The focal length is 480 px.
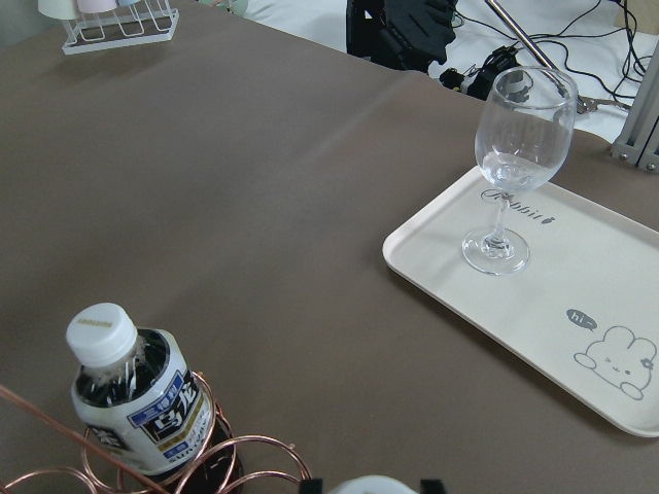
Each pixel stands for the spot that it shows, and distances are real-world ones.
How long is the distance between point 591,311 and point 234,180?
0.453 m

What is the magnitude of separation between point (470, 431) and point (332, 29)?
3.448 feet

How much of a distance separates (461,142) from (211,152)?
0.357m

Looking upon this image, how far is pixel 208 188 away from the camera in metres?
0.642

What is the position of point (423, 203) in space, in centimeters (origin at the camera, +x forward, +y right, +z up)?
(58.2, 11.4, 5.2)

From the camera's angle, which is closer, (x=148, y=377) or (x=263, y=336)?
(x=148, y=377)

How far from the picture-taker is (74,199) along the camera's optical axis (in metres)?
0.658

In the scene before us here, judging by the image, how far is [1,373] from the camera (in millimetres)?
479

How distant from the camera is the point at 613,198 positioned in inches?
21.73

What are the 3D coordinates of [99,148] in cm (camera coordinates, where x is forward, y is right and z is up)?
(73.4, -35.7, 14.9)

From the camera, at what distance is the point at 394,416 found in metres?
0.409

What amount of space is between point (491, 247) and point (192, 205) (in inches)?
14.76

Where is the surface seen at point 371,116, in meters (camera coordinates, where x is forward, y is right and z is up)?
(0.718, 0.061, 0.194)

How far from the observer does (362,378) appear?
43.5 centimetres

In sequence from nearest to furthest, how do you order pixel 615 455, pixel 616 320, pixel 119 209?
pixel 615 455 < pixel 616 320 < pixel 119 209

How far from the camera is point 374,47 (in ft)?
2.802

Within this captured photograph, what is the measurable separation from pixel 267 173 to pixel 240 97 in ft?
0.719

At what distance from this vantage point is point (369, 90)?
77.1cm

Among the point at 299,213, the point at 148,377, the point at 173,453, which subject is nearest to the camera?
the point at 148,377

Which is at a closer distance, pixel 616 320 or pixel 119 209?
pixel 616 320

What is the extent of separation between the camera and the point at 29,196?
26.44 inches

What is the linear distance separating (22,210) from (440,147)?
0.579m
